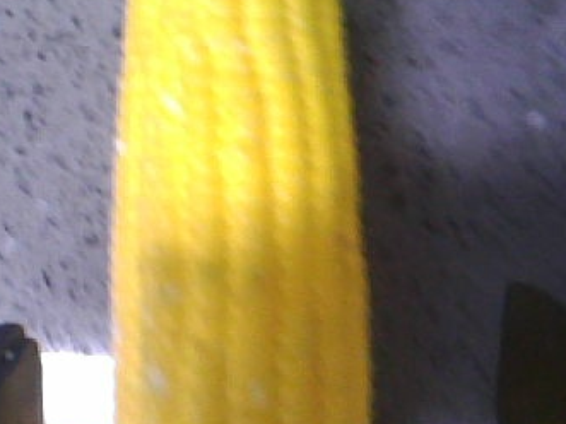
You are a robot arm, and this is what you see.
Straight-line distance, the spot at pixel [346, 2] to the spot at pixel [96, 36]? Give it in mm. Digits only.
60
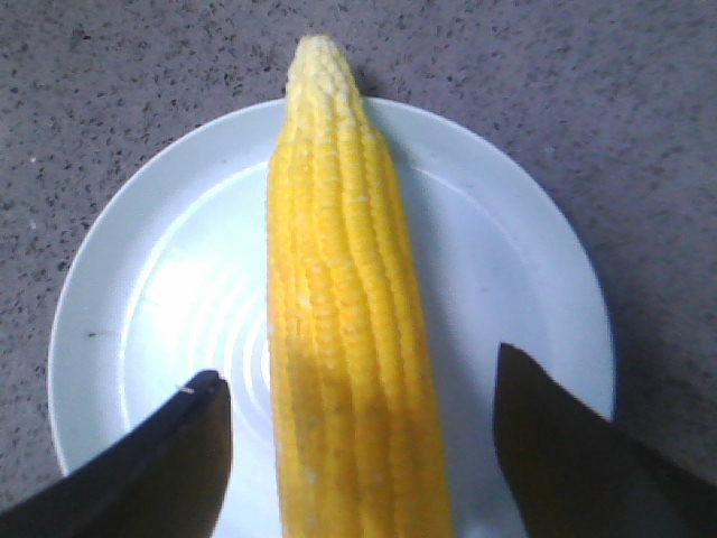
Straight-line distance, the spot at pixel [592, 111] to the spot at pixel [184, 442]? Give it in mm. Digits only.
179
